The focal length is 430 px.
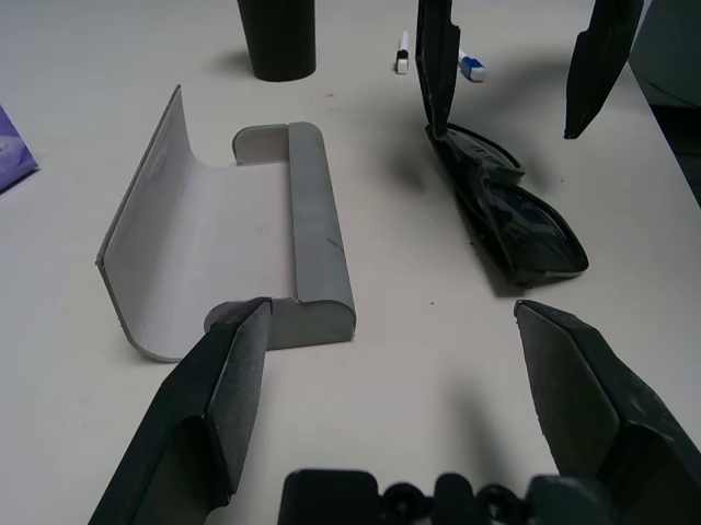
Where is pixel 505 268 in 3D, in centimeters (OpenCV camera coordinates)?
(6.9, 0.1, 19.0)

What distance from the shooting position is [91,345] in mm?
175

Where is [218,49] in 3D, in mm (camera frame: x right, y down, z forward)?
(-144, -236, 466)

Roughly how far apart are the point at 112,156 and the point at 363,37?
31.7 cm

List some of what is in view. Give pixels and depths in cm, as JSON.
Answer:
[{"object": "white-and-blue pen", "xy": [472, 70], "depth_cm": 36.6}]

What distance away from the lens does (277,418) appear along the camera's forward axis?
0.486 ft

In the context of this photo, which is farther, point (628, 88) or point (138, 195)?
point (628, 88)

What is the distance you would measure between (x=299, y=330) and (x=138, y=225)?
0.08m

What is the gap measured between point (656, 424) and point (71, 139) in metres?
0.38

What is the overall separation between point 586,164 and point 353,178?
14.4 centimetres

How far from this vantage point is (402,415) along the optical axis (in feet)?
0.48

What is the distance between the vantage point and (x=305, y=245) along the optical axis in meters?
0.18

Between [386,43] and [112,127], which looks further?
[386,43]

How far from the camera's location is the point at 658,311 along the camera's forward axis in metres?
0.18

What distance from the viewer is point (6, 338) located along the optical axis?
178 millimetres

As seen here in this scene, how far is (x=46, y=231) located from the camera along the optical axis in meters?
0.23

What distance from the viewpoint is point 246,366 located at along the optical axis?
102 mm

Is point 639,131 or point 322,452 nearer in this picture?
point 322,452
